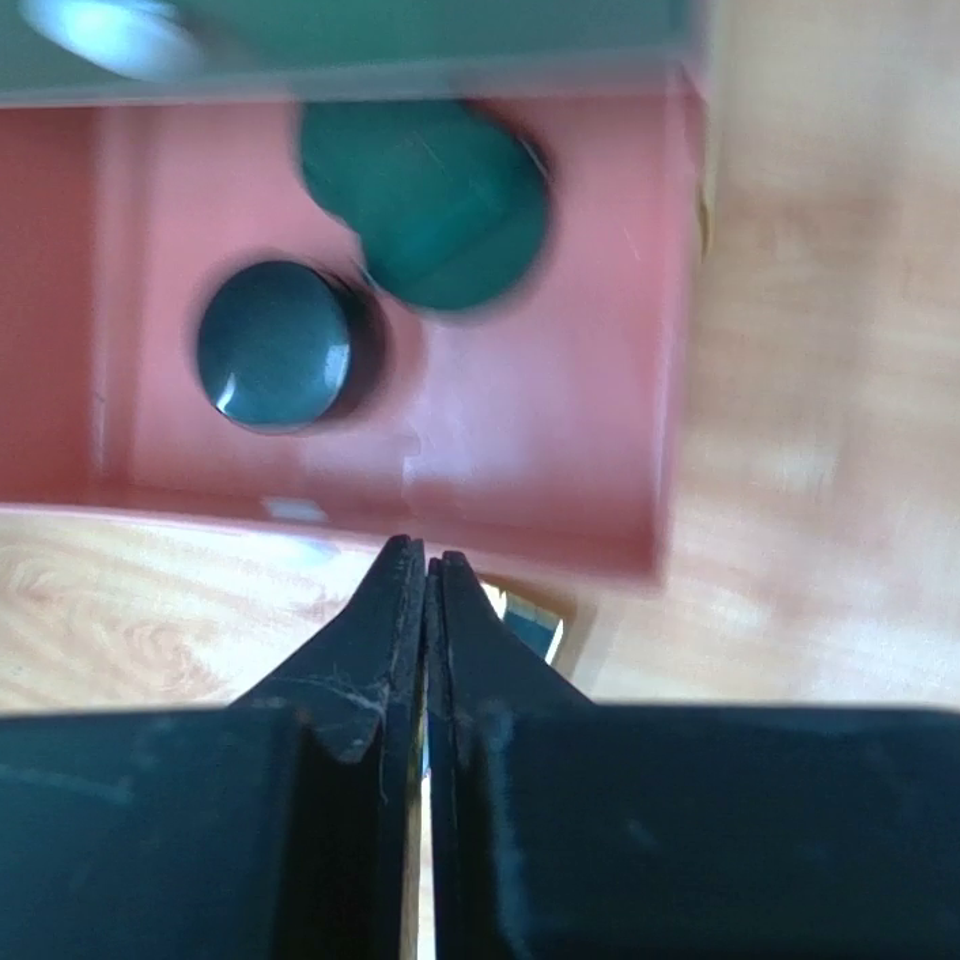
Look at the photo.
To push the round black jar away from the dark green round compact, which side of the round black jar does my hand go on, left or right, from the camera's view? right
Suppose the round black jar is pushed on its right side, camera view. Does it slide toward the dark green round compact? no
